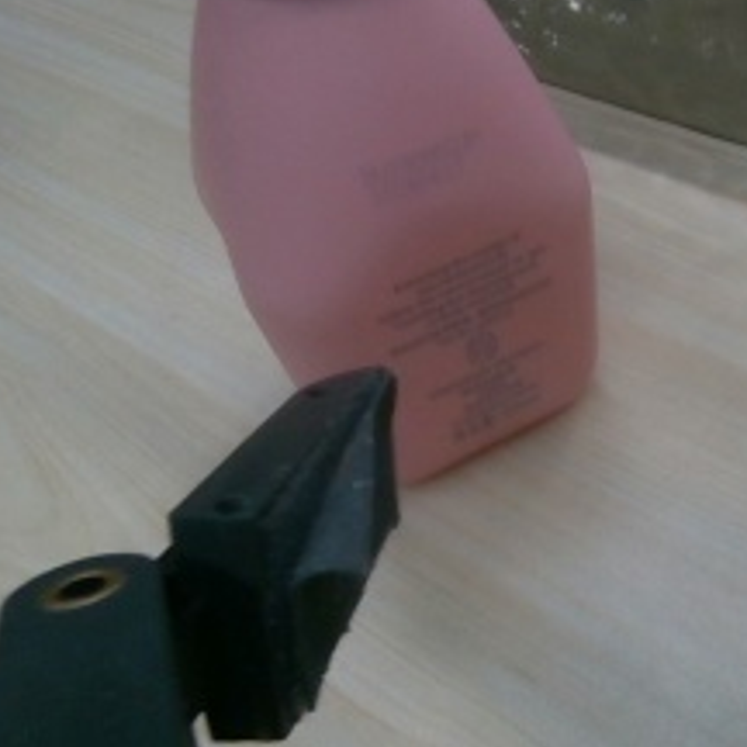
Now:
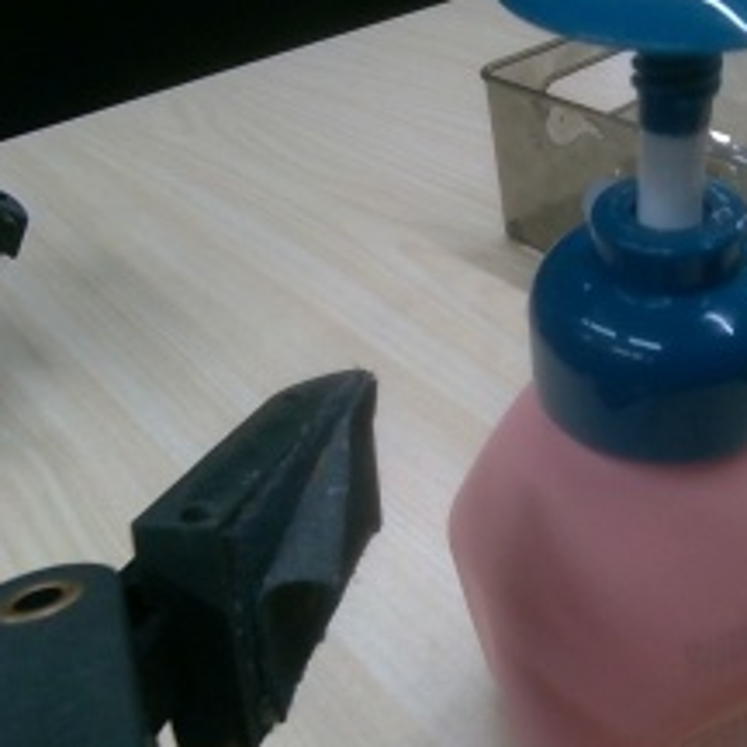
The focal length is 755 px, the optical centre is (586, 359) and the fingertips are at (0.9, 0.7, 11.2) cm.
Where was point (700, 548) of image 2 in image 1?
[363, 78]
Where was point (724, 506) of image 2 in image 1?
[372, 23]
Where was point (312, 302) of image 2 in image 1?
[110, 96]
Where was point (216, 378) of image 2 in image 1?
[14, 174]
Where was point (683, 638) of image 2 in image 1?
[356, 164]
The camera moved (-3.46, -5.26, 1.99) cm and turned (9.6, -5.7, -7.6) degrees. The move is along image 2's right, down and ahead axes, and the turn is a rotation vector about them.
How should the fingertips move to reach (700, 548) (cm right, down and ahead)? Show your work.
Match in image 1: (363, 78)
Lens distortion: small
Corrected for the turn = (363, 78) rotated by (-9.6, 5.7, 7.6) degrees = (479, 199)
Parallax in y = 199 − 548 = -349 px
Pixels from centre = 199 − 359 = -160 px
Depth = (focal length × move down − pixels from centre × move ahead) ÷ parallax = (755 × (-5.26) − (-160) × 1.99) ÷ (-349) = (-3971.3 − (-318.4)) ÷ (-349) = -3652.9 ÷ (-349) = 10.5 cm
Right of the camera = (x − centre x) × depth ÷ focal length = (700 − 586) × 10.5 ÷ 755 = 1.6 cm
Down from the camera = (y − centre y) × depth ÷ focal length = (548 − 359) × 10.5 ÷ 755 = 2.6 cm
From the fingertips = (right, down, depth) − fingertips = (1.6, 2.6, 10.5) − (0.9, 0.7, 11.2) = (0.7, 1.9, -0.7) cm
If I closed now, would that point be between the fingertips? maybe
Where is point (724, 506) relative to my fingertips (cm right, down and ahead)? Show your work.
Match in image 1: (372, 23)
Lens distortion: small
Corrected for the turn = (372, 23) rotated by (-9.6, 5.7, 7.6) degrees = (495, 152)
Parallax in y = 152 − 506 = -354 px
Pixels from centre = 152 − 359 = -207 px
Depth = (focal length × move down − pixels from centre × move ahead) ÷ parallax = (755 × (-5.26) − (-207) × 1.99) ÷ (-354) = (-3971.3 − (-411.93)) ÷ (-354) = -3559.37 ÷ (-354) = 10.1 cm
Right of the camera = (x − centre x) × depth ÷ focal length = (724 − 586) × 10.1 ÷ 755 = 1.8 cm
Down from the camera = (y − centre y) × depth ÷ focal length = (506 − 359) × 10.1 ÷ 755 = 2.0 cm
From the fingertips = (right, down, depth) − fingertips = (1.8, 2.0, 10.1) − (0.9, 0.7, 11.2) = (0.9, 1.3, -1.1) cm
If I closed now, would that point be between the fingertips? yes
